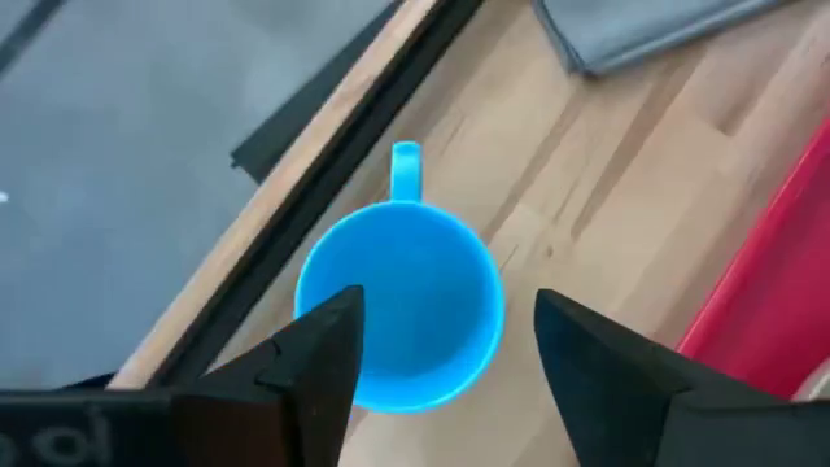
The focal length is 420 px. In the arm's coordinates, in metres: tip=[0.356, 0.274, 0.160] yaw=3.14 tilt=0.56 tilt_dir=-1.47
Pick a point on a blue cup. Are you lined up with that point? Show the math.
Blue cup: pixel (403, 305)
Going straight down, the gripper lands at: (453, 316)
Offset right in the image ≈ -0.024 m
Offset up in the image ≈ 0.006 m
Image right, in the arm's axes = (cos(yaw), sin(yaw)) = (cos(3.14), sin(3.14)) = (-1.000, 0.002)
Image up, in the arm's axes = (-sin(yaw), cos(yaw)) = (-0.002, -1.000)
Move = offset right × image right + offset up × image up = -0.024 × (-1.000, 0.002) + 0.006 × (-0.002, -1.000) = (0.024, -0.006) m
Target = tip + move = (0.356, 0.274) + (0.024, -0.006) = (0.380, 0.268) m
Length of the move = √(0.024² + (-0.006)²) = 0.025 m
Lined up (within 0.02 m)? 0.025 ≥ 0.02, so no
